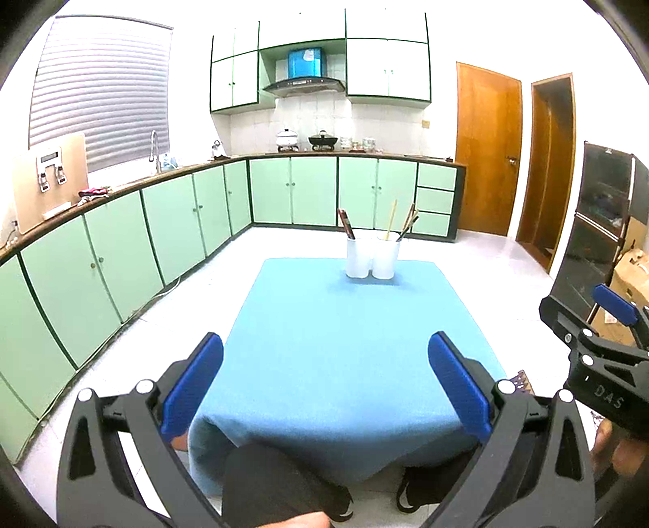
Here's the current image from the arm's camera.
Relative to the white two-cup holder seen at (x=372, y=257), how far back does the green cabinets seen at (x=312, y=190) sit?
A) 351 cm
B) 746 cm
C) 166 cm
C
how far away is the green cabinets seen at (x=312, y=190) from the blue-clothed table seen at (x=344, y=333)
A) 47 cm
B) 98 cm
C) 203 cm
C
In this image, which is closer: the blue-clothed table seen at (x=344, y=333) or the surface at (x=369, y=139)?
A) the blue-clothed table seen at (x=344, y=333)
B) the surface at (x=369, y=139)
A
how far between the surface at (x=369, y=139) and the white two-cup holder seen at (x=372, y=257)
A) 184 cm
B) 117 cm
A
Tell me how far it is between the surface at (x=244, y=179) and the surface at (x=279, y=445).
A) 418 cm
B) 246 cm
B
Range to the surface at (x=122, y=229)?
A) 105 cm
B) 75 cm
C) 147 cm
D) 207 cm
A
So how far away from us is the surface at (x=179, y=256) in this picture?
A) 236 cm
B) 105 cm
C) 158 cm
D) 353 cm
C
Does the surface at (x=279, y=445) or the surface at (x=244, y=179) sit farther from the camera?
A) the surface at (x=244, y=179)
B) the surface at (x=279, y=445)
A
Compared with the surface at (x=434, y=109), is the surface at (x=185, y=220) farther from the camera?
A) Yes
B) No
B
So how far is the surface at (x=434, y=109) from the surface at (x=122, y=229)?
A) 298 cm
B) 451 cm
A
